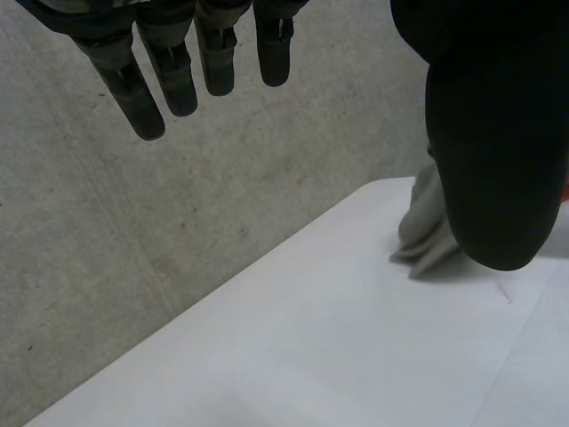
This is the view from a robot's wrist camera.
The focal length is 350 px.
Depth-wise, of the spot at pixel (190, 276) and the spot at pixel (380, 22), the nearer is the spot at pixel (190, 276).
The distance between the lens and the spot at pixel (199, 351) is 52.9cm.
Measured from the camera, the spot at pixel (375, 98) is 104.3cm away.
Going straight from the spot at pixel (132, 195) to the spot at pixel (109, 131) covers 11.9cm.
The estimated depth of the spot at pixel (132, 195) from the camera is 63.9cm.
